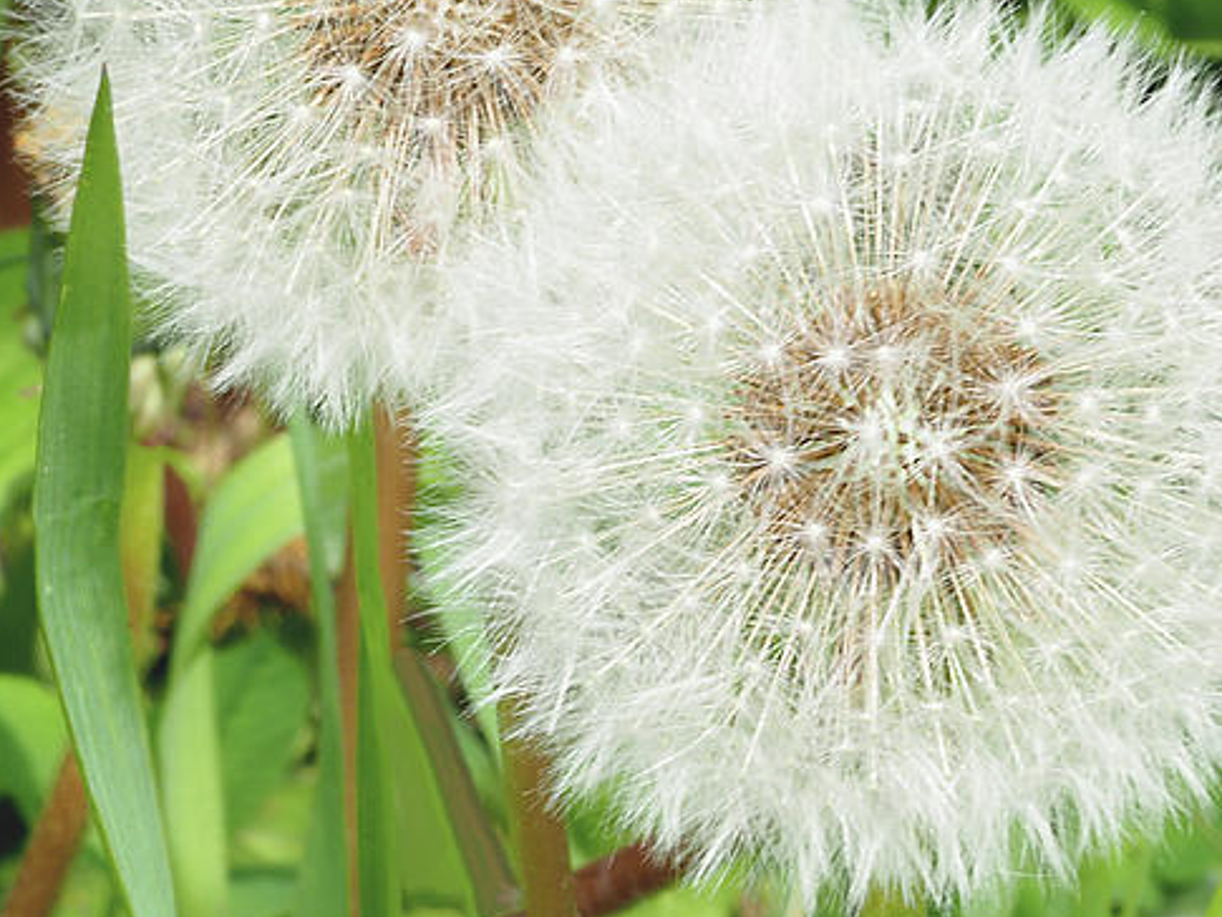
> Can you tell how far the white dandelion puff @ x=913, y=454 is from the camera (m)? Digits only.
0.159
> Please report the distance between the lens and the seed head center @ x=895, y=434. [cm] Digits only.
15.9
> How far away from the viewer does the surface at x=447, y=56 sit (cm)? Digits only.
16.7
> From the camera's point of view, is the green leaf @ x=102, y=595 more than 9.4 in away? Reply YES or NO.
NO
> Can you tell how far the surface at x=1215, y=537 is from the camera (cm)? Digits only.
16.1
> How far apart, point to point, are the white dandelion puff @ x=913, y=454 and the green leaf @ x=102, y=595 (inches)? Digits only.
1.5
